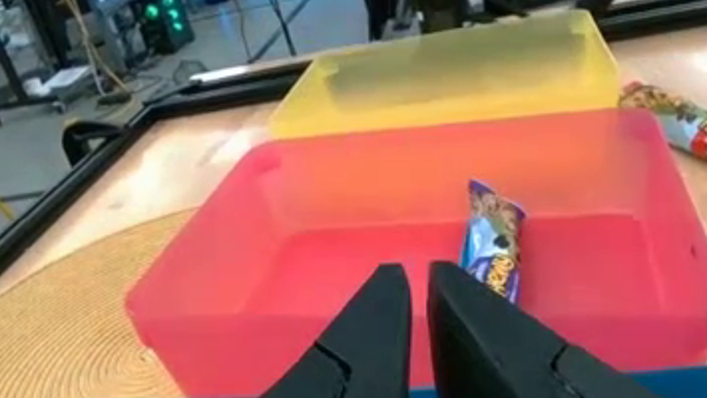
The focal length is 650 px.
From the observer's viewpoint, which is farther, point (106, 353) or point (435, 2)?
point (435, 2)

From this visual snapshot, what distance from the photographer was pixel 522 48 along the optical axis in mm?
578

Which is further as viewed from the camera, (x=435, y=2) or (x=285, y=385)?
(x=435, y=2)

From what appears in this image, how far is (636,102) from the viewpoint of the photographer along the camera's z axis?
48.3 cm

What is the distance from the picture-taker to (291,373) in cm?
6.9

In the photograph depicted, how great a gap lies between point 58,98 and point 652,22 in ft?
14.258

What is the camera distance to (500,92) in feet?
1.809

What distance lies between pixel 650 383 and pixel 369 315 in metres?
0.164

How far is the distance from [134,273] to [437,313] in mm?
442

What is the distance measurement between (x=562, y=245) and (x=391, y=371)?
0.345 m

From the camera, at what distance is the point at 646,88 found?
49.3 cm

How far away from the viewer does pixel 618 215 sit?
402 mm

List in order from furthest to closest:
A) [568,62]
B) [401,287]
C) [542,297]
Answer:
[568,62], [542,297], [401,287]

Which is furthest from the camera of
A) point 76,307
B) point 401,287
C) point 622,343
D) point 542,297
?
point 76,307

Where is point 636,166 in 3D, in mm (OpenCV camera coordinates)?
(168, -20, 383)

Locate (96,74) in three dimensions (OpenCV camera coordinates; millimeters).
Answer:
(-1782, -865, 4424)

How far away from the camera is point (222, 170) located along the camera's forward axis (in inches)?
25.04

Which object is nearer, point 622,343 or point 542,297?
point 622,343

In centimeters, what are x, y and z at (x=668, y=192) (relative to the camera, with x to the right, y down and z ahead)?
(15.9, -0.4, 32.5)

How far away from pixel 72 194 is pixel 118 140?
0.116 meters

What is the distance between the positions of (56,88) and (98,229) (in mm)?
4182

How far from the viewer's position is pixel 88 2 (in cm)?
433.6

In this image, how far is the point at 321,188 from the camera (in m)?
0.460
